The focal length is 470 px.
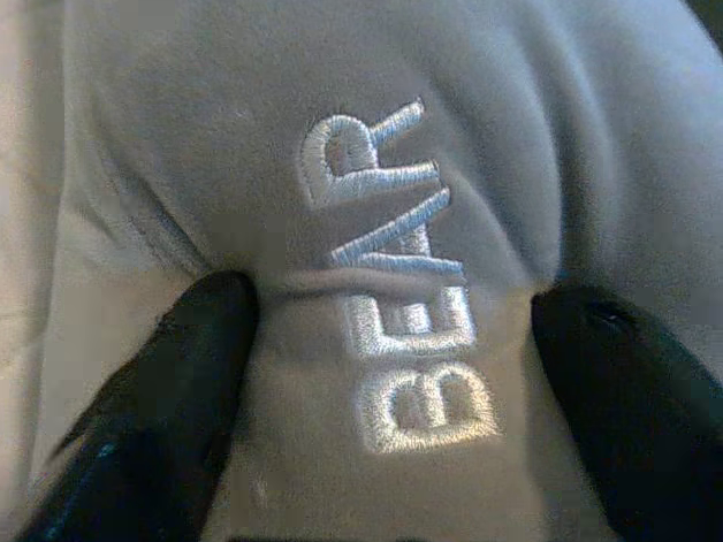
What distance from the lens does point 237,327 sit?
8.4cm

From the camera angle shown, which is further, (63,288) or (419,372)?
(63,288)

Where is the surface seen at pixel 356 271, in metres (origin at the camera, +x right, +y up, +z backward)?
(-0.001, 0.000, -0.086)

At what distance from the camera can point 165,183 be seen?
0.311 feet

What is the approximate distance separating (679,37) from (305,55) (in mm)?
78

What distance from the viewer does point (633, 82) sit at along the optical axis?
95 mm

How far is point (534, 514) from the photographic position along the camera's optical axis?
0.075 meters

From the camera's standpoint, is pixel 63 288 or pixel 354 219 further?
pixel 63 288

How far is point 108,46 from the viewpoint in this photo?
96mm

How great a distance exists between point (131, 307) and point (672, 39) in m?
0.128

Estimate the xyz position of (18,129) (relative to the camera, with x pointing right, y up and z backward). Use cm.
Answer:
(-9.9, 4.1, -13.6)

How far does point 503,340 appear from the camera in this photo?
3.46 inches

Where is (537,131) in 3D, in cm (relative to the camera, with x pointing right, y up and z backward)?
(3.3, 2.6, -9.0)

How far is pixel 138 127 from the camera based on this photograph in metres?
0.094

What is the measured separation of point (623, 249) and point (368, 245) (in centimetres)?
5.2

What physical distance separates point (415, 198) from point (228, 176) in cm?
3.6

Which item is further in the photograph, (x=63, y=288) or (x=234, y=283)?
(x=63, y=288)

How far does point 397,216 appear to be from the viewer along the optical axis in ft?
0.283

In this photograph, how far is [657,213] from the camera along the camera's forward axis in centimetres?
9.2

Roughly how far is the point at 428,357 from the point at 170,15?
0.265ft

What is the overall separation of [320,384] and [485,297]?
1.38 inches
